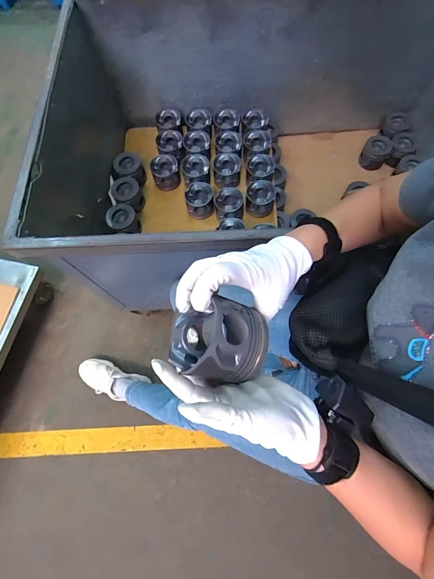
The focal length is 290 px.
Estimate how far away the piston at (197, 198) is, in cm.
90.9
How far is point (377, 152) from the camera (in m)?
1.00
